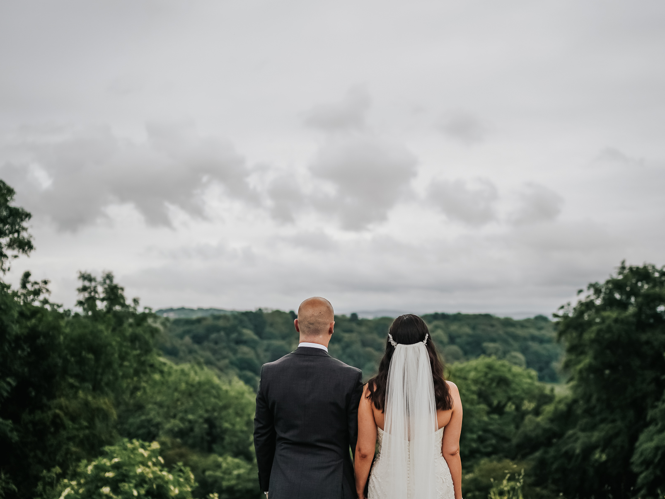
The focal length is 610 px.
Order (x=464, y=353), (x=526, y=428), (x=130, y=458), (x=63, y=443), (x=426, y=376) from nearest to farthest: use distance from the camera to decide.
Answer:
(x=426, y=376) < (x=130, y=458) < (x=63, y=443) < (x=526, y=428) < (x=464, y=353)

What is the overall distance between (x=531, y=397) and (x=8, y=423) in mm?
30759

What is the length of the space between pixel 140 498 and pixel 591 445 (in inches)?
858

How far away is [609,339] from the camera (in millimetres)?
23982

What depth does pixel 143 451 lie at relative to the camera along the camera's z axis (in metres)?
8.92

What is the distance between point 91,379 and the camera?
24036mm

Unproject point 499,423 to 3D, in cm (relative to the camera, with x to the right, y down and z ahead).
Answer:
(1004, 1045, 3614)

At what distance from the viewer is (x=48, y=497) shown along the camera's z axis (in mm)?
14485

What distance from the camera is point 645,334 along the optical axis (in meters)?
24.3

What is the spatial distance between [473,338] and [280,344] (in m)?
23.7

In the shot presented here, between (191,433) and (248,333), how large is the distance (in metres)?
33.1

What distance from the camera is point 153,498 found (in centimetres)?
845

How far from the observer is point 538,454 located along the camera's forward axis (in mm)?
28046

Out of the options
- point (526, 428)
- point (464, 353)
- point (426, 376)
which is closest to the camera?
point (426, 376)

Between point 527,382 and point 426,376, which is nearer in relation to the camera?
point 426,376

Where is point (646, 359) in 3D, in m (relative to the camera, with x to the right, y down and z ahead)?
(13.00, 4.58, 24.61)

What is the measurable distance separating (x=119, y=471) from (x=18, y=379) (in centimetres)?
1487

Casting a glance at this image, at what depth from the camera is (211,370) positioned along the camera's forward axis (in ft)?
196

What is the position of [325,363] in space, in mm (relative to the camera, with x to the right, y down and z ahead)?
(-44, 708, 3781)

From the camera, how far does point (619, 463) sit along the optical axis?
23968mm

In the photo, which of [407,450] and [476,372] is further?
[476,372]

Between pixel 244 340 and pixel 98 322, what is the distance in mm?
49725

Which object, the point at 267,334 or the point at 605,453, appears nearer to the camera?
the point at 605,453
